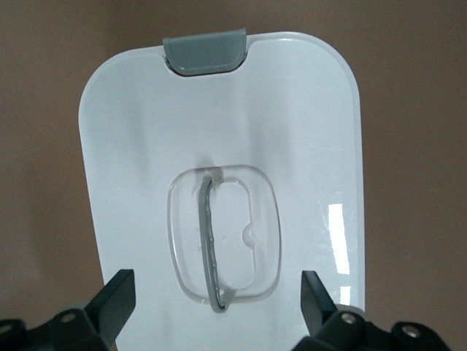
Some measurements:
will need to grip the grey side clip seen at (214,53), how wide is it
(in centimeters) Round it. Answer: 3 centimeters
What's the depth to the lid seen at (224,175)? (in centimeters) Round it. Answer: 23 centimeters
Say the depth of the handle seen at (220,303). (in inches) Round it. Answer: 9 inches
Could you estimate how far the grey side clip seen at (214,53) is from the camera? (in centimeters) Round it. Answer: 22 centimeters
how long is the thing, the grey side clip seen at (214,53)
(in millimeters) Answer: 60 millimeters
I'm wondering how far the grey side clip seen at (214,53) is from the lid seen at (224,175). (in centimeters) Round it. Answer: 10 centimeters
